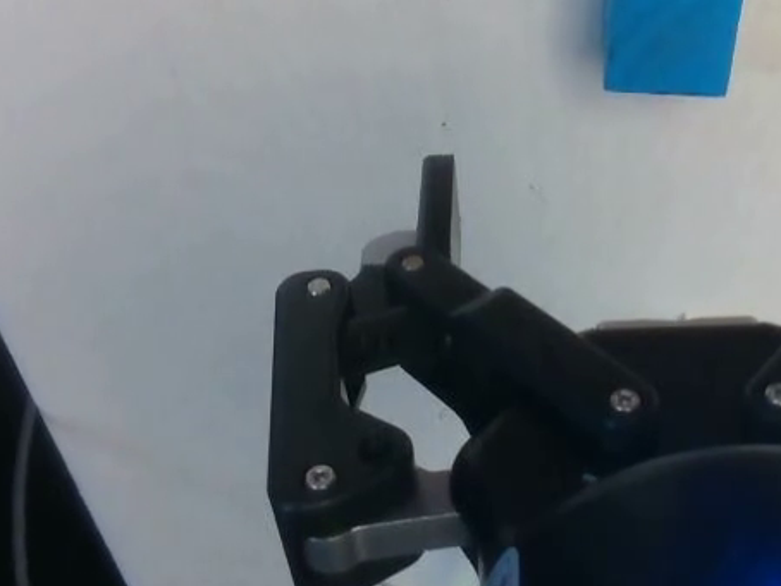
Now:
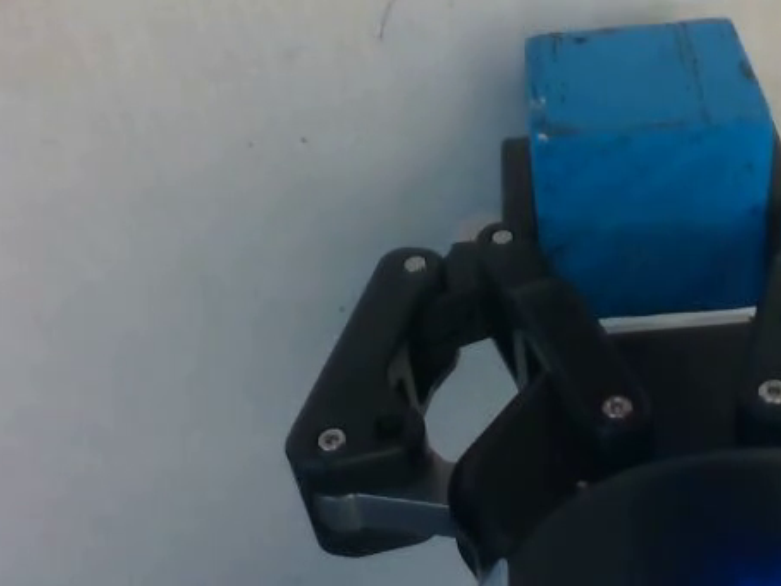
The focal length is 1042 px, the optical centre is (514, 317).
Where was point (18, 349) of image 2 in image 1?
[212, 120]
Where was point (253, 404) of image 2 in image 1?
[366, 188]
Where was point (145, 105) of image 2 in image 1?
out of view
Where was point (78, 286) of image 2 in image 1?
[267, 78]
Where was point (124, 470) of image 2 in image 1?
[262, 226]
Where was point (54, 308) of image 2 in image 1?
[245, 93]
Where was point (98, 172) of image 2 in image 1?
out of view
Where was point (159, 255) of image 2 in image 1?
[328, 64]
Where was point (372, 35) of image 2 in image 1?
out of view
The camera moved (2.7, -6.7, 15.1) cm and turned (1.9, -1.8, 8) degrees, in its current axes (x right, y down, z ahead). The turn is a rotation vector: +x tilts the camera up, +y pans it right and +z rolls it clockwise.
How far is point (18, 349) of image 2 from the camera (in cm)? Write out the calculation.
In image 1: (212, 120)
Lens distortion: small
Corrected for the turn = (212, 120) rotated by (-1.9, 1.8, -8) degrees = (227, 198)
Shift in x = 227 - 18 = 209 px
Pixels from centre = 227 - 514 = -287 px
Depth = (focal length * move right - pixels from centre * move ahead) / shift = (1042 * 2.7 - (-287) * 15.1) / 209 = (2813.4 - (-4333.7)) / 209 = 7147.1 / 209 = 34.2 cm
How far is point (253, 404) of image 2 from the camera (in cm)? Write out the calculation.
In image 1: (366, 188)
Lens distortion: small
Corrected for the turn = (366, 188) rotated by (-1.9, 1.8, -8) degrees = (386, 243)
Shift in y = 243 - 404 = -161 px
Pixels from centre = 243 - 317 = -74 px
Depth = (focal length * move down - pixels from centre * move ahead) / shift = (1042 * (-6.7) - (-74) * 15.1) / (-161) = (-6981.4 - (-1117.4)) / (-161) = -5864 / (-161) = 36.4 cm
